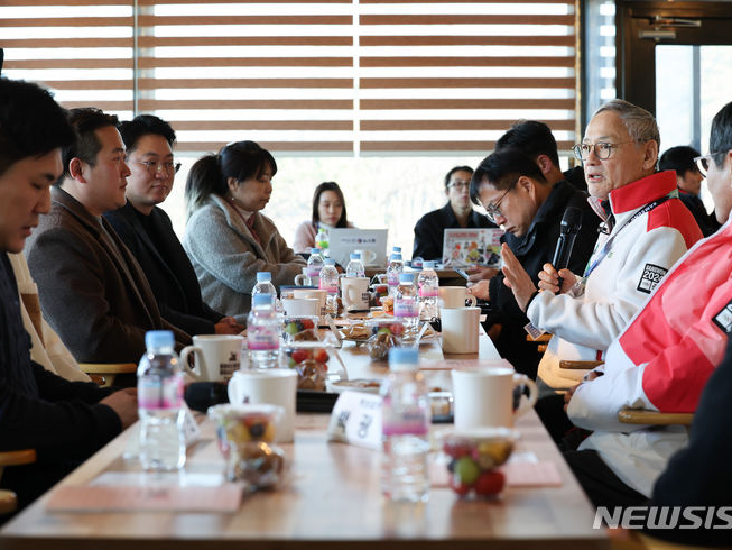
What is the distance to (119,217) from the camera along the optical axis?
3.33 metres

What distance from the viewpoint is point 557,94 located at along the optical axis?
6737 mm

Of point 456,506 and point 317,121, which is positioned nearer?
point 456,506

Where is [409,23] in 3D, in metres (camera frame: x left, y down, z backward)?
(-0.33, -1.89, -6.60)

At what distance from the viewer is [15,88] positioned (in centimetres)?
165

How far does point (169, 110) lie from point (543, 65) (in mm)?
2834

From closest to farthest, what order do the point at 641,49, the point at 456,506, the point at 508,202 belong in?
the point at 456,506 < the point at 508,202 < the point at 641,49

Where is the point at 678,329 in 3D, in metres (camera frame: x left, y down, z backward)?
(-0.66, 0.11, -1.86)

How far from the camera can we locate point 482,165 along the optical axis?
11.5ft

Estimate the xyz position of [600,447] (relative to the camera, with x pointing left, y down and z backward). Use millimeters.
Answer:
(-504, 370, -1897)

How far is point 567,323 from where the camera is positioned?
7.75 feet

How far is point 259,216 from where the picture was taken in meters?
4.89

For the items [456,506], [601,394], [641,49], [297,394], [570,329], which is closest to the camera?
[456,506]

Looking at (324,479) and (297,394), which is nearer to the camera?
(324,479)

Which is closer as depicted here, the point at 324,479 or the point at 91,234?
the point at 324,479

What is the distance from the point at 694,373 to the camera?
171 centimetres

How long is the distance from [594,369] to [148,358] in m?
1.32

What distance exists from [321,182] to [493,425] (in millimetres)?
5696

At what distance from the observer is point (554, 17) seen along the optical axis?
21.7ft

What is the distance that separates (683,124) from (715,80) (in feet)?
1.31

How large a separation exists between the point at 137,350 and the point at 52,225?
432 millimetres

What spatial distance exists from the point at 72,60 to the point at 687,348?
5.92 meters

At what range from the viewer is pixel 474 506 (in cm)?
105
